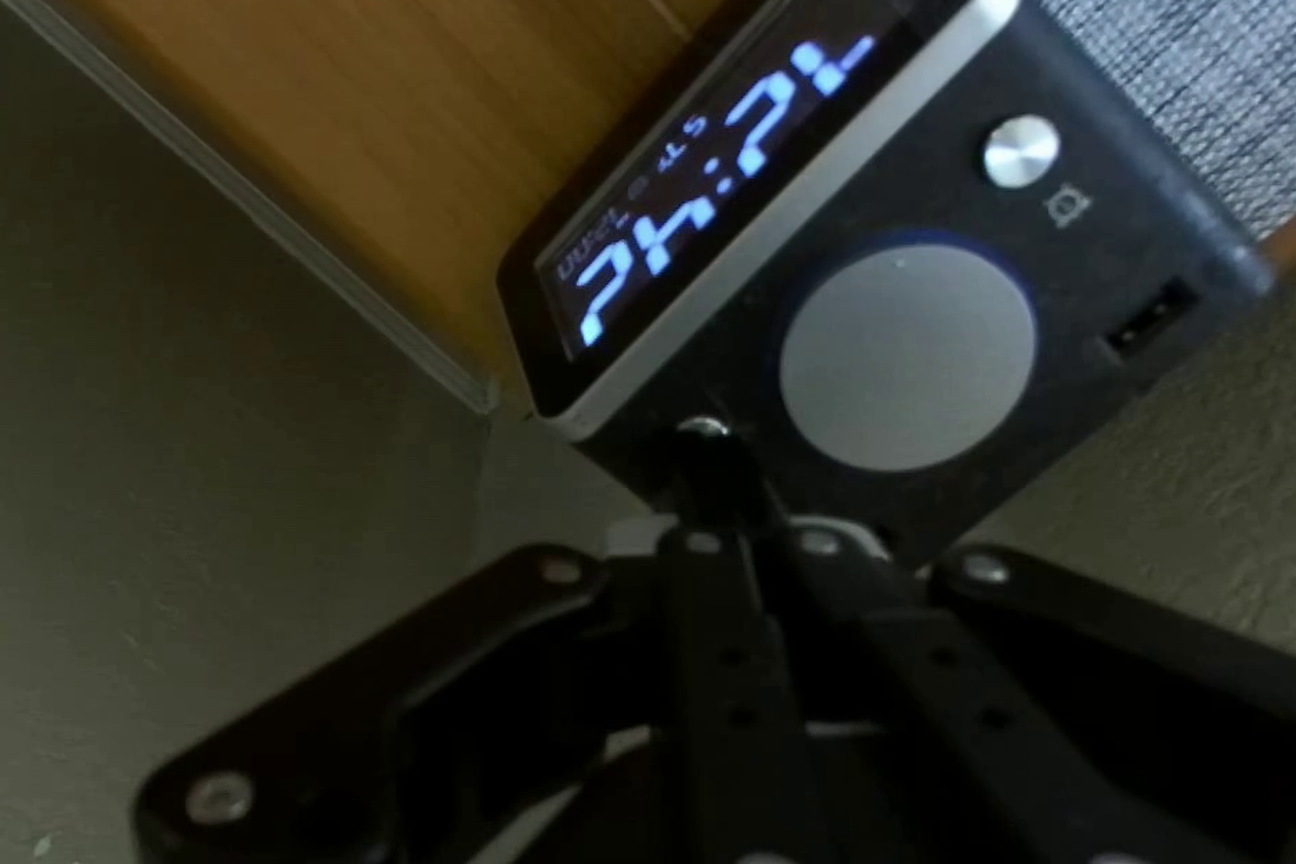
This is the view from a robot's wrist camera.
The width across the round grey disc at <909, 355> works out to 4 cm.
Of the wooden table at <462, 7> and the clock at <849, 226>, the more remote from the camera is the wooden table.
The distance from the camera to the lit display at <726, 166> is 17 cm.
